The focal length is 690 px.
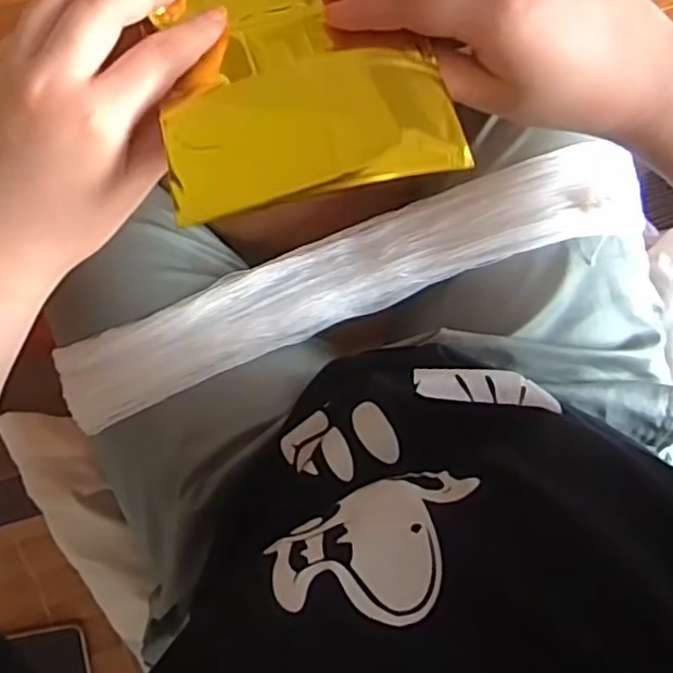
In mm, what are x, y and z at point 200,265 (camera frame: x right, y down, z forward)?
(-114, -59, 578)

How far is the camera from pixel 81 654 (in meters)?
0.695

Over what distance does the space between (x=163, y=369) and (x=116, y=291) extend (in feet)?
0.307

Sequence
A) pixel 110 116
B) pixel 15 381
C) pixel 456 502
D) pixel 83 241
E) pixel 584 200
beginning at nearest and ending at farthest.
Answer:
pixel 110 116
pixel 83 241
pixel 456 502
pixel 584 200
pixel 15 381

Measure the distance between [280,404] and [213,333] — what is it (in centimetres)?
7.7

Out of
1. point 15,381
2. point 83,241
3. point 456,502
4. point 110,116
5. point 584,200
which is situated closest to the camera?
point 110,116

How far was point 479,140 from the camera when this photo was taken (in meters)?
0.560

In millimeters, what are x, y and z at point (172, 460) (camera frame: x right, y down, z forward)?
(-124, 94, 522)

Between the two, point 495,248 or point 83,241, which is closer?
point 83,241

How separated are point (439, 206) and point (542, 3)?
0.947 ft

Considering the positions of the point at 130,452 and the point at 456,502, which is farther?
the point at 130,452

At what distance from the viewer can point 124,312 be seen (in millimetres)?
579

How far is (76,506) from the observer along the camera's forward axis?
2.022ft

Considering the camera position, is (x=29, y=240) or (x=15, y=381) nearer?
(x=29, y=240)

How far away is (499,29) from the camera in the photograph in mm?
278

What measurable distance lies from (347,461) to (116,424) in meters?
0.204

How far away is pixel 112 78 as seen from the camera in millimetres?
287

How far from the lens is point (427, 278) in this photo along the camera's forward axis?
562mm

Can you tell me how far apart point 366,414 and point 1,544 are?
1.416ft

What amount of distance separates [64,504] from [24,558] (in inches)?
4.61

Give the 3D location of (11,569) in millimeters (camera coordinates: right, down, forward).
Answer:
(-317, 227, 675)

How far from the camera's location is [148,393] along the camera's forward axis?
0.530 m

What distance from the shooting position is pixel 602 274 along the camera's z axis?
536mm
